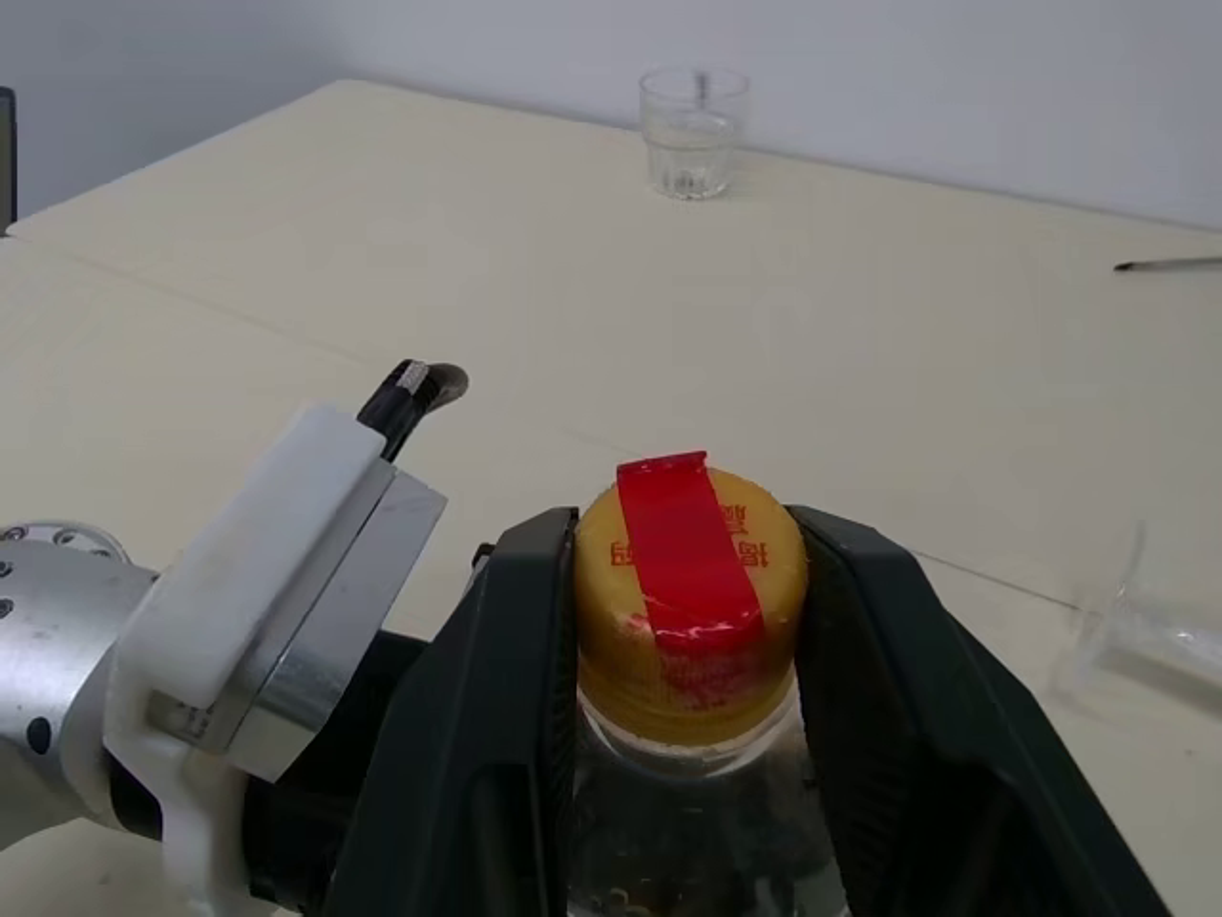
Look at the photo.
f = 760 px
the red strip span across	11 mm
camera depth of the bottle	91 mm
Distance (the red strip, the yellow cap)	8 mm
